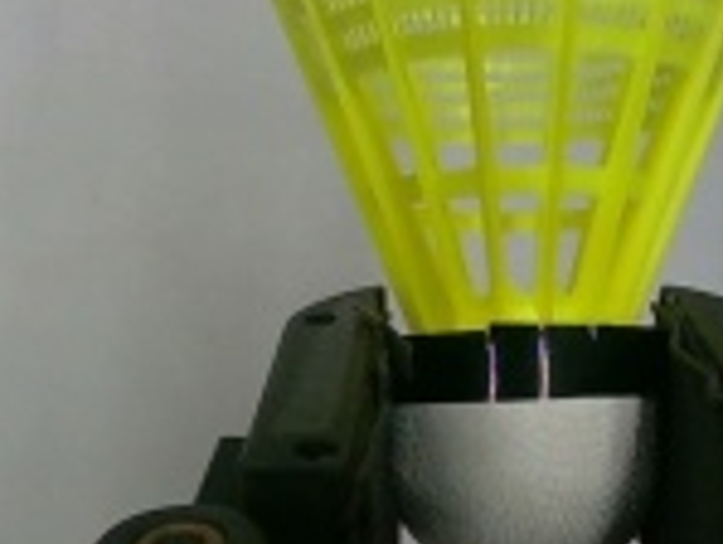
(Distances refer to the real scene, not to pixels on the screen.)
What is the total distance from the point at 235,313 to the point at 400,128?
0.162 meters

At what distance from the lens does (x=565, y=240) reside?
0.300 feet

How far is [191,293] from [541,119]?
0.569 feet

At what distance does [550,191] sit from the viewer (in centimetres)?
9.1

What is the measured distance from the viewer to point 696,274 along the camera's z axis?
243 millimetres

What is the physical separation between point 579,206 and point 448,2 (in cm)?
2.0

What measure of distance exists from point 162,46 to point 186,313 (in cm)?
6.9

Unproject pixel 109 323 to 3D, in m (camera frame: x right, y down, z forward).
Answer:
(-0.059, 0.012, 0.252)

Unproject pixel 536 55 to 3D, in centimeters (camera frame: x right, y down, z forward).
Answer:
(1.5, -1.8, 8.7)

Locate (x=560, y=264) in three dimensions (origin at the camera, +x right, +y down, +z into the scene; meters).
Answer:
(0.018, -0.001, 0.092)

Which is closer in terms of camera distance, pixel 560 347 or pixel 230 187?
pixel 560 347

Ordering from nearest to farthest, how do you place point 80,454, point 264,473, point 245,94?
point 264,473 < point 80,454 < point 245,94

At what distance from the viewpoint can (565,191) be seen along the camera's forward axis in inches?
3.57

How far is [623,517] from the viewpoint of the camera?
3.71 inches

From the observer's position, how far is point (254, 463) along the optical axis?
76 millimetres

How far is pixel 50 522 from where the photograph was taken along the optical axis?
0.790 ft

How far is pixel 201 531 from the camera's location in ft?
0.240

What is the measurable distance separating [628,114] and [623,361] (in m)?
0.022

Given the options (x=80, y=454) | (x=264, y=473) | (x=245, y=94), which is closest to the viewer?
(x=264, y=473)

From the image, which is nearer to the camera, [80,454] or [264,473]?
[264,473]

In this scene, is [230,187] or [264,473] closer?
[264,473]

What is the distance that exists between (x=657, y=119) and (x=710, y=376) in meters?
0.022

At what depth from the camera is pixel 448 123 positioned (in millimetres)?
90
